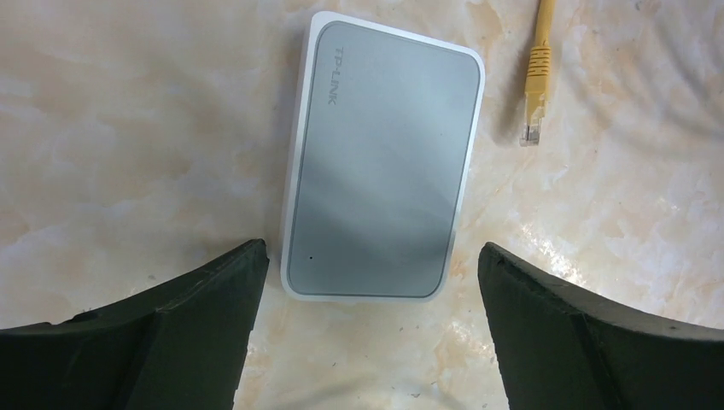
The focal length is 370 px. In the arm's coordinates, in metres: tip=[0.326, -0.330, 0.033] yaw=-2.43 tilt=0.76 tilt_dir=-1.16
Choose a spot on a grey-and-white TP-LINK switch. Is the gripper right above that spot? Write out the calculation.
Grey-and-white TP-LINK switch: pixel (380, 162)
Spot straight below the gripper: (368, 252)
Gap right in the image ≈ 0.003 m
Gap up in the image ≈ 0.037 m
Image right, in the arm's axes = (cos(yaw), sin(yaw)) = (cos(-2.43), sin(-2.43)) = (-0.757, -0.653)
Image up, in the arm's axes = (-sin(yaw), cos(yaw)) = (0.653, -0.757)
Move = gap right × image right + gap up × image up = 0.003 × (-0.757, -0.653) + 0.037 × (0.653, -0.757) = (0.022, -0.030) m
Target = tip + move = (0.326, -0.330) + (0.022, -0.030) = (0.348, -0.360) m
Length of the move = √(0.022² + (-0.030)²) = 0.037 m
Lined up (within 0.02 m)? 0.037 ≥ 0.02, so no
